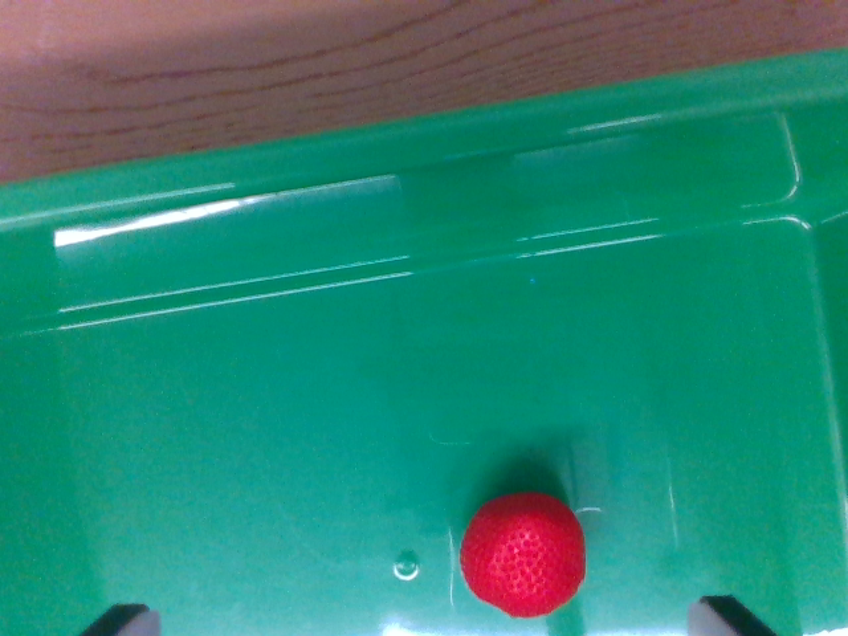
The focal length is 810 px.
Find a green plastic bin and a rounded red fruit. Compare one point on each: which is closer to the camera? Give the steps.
Green plastic bin: at (284, 354), depth ≈ 35.8 cm
Rounded red fruit: at (522, 555), depth ≈ 31.5 cm
Comparison: 31.5 < 35.8
Closer to the camera: rounded red fruit
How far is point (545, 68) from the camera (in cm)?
34.8
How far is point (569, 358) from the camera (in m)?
0.35
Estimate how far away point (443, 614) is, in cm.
36.5
